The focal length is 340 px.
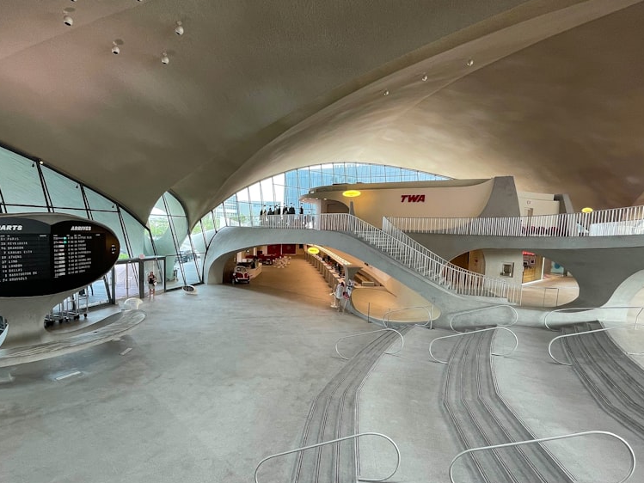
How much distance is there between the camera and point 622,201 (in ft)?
82.7

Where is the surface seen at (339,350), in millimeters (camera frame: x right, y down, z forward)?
(433, 3099, 9434)

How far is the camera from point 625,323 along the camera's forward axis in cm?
1108

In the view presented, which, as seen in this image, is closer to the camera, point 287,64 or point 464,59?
point 287,64

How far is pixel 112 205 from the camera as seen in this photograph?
16.0m

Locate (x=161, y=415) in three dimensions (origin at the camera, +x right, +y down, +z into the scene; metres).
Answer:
(-2.79, 3.02, 5.43)

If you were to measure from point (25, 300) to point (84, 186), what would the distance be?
893cm

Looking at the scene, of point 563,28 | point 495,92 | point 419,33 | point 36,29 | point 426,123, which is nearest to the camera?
point 36,29

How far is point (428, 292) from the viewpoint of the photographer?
12410mm

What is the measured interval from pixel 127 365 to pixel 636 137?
981 inches

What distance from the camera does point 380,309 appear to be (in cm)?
1611

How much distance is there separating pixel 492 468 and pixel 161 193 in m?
16.4

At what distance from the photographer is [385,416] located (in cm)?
571

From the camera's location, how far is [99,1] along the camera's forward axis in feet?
21.7

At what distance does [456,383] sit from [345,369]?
95.2 inches

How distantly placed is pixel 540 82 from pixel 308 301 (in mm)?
14375

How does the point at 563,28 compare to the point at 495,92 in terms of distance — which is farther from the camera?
the point at 495,92

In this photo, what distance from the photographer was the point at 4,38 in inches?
278

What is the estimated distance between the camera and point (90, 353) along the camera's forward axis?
8.20 meters

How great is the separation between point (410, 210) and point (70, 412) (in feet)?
55.0

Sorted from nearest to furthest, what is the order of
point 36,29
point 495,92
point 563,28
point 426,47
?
point 36,29 < point 426,47 < point 563,28 < point 495,92

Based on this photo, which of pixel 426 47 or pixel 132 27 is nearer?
pixel 132 27

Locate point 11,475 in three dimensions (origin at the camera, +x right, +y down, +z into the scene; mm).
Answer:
(-3936, 2969, 3764)
